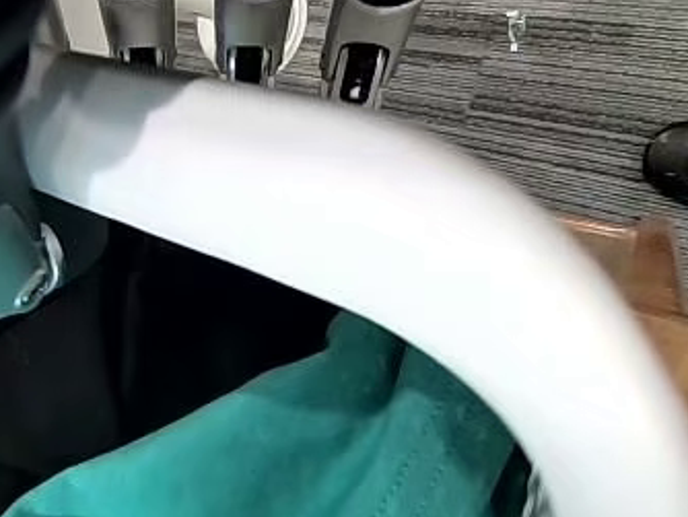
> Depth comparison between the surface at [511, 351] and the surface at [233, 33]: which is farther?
The surface at [233, 33] is deeper.
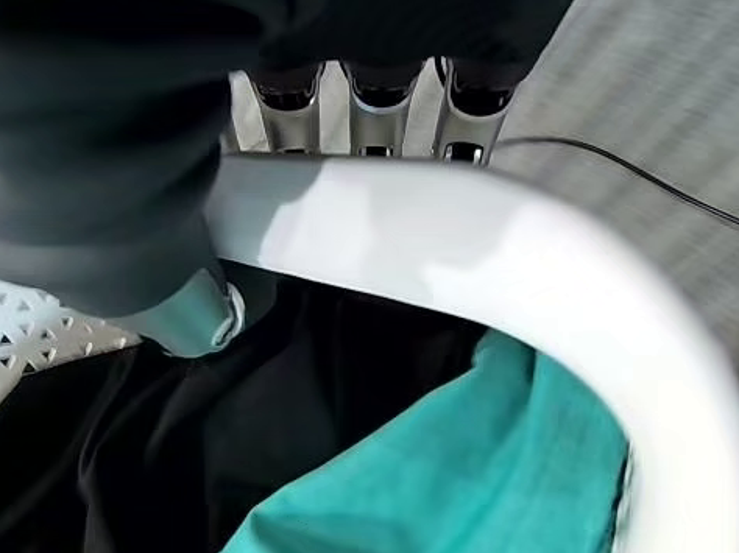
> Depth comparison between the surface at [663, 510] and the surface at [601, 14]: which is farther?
The surface at [601, 14] is deeper.
